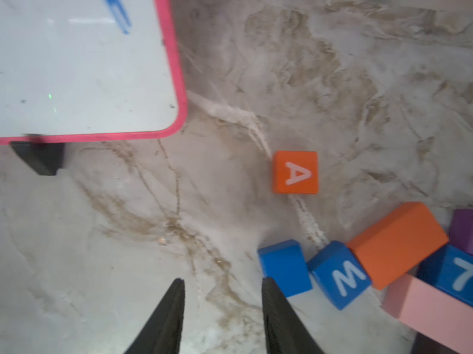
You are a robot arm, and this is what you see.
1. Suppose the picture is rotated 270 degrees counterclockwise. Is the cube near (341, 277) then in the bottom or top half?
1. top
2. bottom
2. bottom
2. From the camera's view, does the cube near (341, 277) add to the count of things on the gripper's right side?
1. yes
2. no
1. yes
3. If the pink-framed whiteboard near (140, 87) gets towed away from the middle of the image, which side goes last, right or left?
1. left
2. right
2. right
